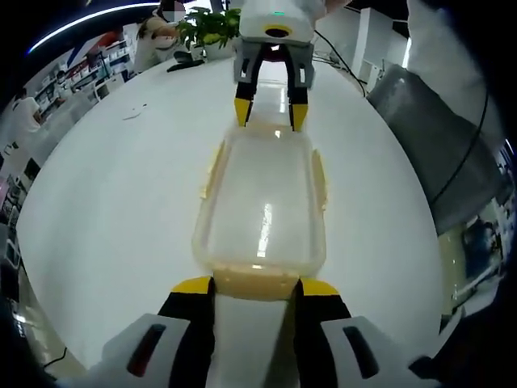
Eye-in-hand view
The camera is 13.7 cm above the table.
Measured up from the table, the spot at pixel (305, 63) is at 10.1 cm.
